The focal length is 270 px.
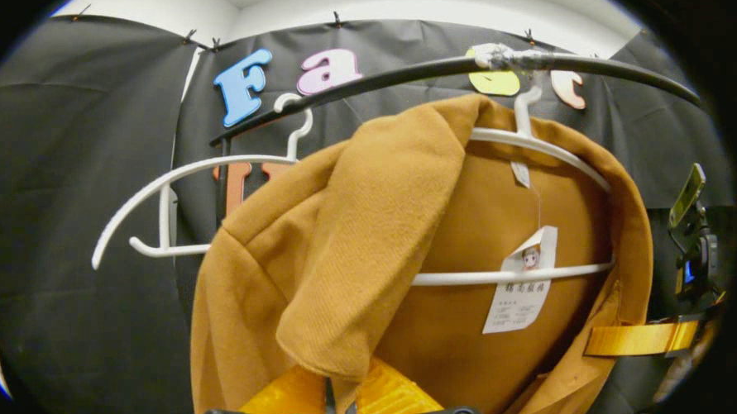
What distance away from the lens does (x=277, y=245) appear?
11.2 cm

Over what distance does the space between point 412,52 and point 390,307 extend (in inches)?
34.53

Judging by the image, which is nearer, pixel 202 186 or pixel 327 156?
pixel 327 156

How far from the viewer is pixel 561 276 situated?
14.1 centimetres

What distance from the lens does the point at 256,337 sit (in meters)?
0.106

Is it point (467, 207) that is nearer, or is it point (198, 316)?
point (198, 316)

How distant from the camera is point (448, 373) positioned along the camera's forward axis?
136 mm

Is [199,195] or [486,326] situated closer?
[486,326]

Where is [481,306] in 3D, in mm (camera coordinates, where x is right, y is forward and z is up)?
(69, 139, -65)

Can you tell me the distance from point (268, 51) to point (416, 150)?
97.3 centimetres

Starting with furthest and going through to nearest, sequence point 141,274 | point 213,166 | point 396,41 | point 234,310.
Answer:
1. point 396,41
2. point 141,274
3. point 213,166
4. point 234,310

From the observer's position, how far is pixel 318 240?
0.340ft

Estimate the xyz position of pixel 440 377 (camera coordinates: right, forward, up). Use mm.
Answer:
(50, 135, -123)

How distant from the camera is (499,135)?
0.131 metres

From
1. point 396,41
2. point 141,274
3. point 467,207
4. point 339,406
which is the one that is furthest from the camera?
point 396,41

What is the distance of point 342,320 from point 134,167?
2.897ft

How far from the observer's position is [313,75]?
0.737 metres

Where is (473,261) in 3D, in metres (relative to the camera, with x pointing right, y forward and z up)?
(0.059, 0.137, -0.033)

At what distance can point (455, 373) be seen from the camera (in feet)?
0.448

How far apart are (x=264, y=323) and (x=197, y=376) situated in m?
0.062

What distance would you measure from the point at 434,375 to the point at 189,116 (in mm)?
1038

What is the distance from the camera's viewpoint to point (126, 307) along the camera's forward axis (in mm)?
492
